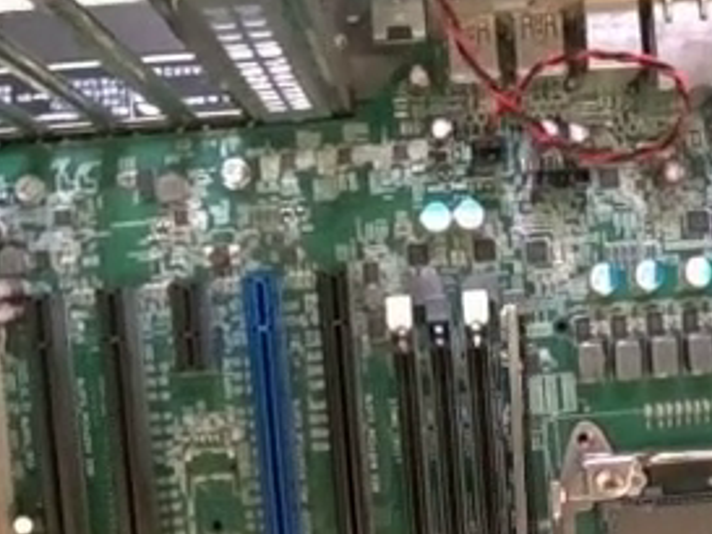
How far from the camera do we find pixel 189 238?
30.4cm

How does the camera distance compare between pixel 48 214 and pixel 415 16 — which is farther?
pixel 48 214

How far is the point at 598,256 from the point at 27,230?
16.4 centimetres

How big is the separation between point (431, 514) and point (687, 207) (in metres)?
0.115

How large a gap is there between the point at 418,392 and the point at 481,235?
48 mm

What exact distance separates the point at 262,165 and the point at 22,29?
0.306 feet

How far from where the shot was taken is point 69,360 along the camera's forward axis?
0.301 m

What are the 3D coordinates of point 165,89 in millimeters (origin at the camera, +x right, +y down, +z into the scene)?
(-46, -43, 266)

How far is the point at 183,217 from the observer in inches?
11.99

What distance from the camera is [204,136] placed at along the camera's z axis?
306mm

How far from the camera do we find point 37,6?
21.0 cm

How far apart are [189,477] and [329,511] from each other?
0.042 metres

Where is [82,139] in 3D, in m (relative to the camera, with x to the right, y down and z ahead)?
(-0.078, -0.035, 0.310)

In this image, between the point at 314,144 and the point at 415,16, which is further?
the point at 314,144

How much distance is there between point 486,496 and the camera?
286 millimetres

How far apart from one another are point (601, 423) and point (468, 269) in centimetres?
5.9

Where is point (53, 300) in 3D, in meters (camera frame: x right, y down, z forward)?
(-0.084, 0.010, 0.297)

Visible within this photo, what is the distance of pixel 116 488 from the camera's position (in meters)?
0.289

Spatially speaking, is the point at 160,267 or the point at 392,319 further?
the point at 160,267

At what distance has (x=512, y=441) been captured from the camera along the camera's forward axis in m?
0.287

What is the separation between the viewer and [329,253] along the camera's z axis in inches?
11.82
